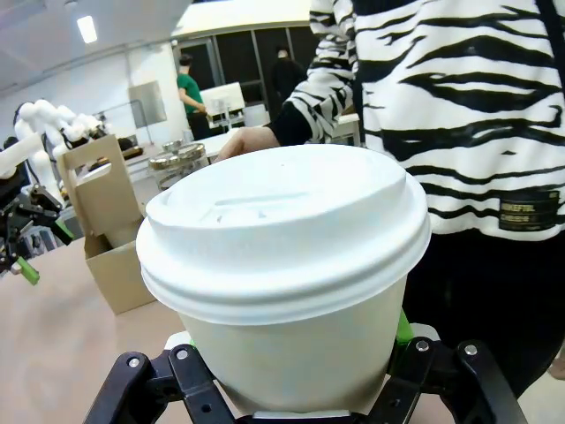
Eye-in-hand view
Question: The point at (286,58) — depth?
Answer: About 406 cm

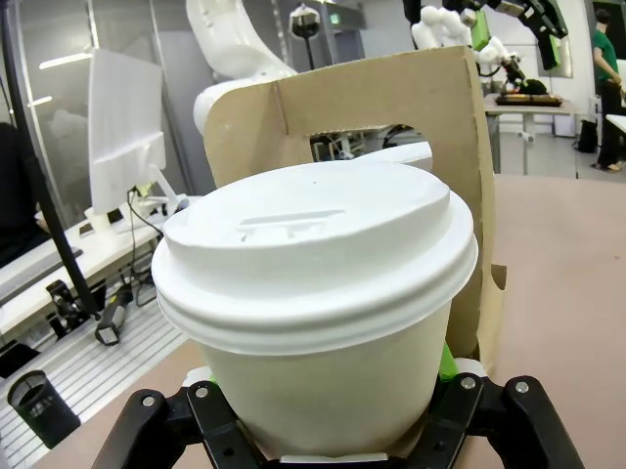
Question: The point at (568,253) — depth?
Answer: About 35 cm

